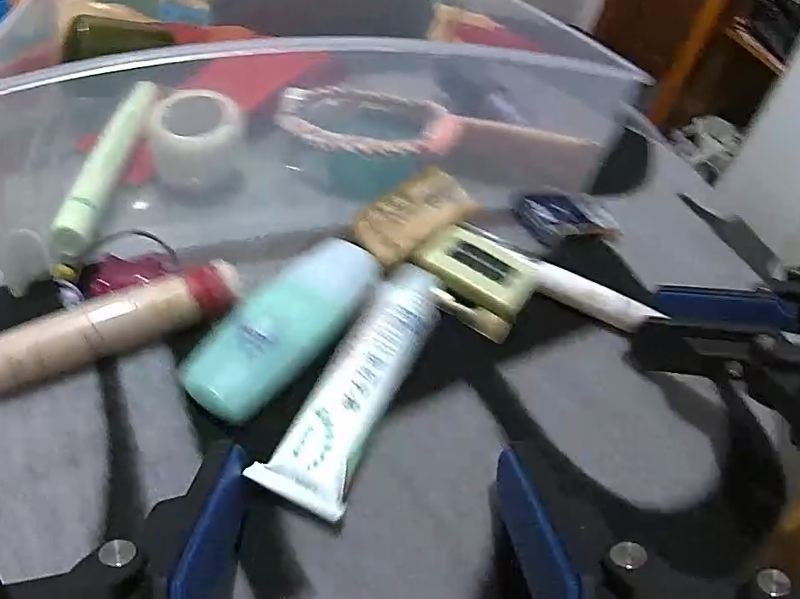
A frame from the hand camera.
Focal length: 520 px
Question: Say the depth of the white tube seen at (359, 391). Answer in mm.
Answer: 133 mm

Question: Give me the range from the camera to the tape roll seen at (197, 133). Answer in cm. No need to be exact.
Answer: 14 cm

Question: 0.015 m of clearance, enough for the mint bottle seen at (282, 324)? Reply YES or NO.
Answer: NO

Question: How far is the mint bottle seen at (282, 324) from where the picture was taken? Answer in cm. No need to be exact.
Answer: 14 cm

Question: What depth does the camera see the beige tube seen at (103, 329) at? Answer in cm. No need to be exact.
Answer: 13 cm

